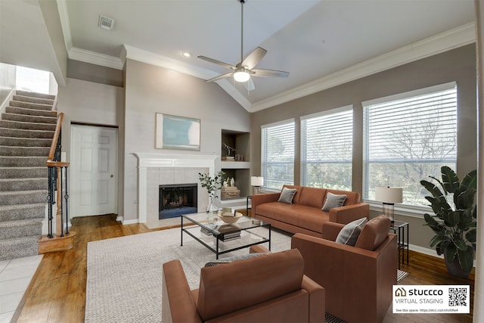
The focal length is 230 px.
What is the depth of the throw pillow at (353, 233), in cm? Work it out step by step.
Edges: (363, 217), (348, 245)
Actual span ≈ 28.2 cm
Span in the image = √((363 − 348)² + (245 − 217)²) = 32 px
Distance from the camera = focal length × actual span ÷ span in the image = 230 × 28.2 ÷ 32 = 202.7 cm
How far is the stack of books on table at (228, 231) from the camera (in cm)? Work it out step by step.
Edges: (218, 230), (240, 230)
Actual span ≈ 27.9 cm
Span in the image = 240 − 218 = 22 px
Distance from the camera = focal length × actual span ÷ span in the image = 230 × 27.9 ÷ 22 = 291.7 cm
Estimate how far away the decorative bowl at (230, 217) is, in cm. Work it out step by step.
Edges: (219, 217), (242, 215)
Actual span ≈ 34.6 cm
Span in the image = √((242 − 219)² + (217 − 215)²) = 23 px
Distance from the camera = focal length × actual span ÷ span in the image = 230 × 34.6 ÷ 23 = 346.0 cm
